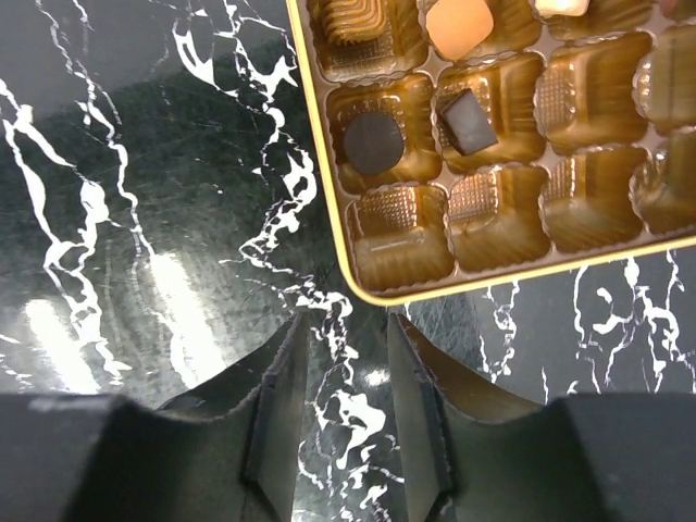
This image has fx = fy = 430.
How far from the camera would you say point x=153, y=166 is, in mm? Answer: 213 millimetres
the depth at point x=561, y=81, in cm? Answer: 20.6 centimetres
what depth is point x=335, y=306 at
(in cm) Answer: 24.3 centimetres
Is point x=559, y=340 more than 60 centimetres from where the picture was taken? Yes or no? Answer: no
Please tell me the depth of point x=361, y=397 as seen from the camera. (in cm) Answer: 26.2 centimetres
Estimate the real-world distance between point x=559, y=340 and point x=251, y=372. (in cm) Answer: 22.6 centimetres
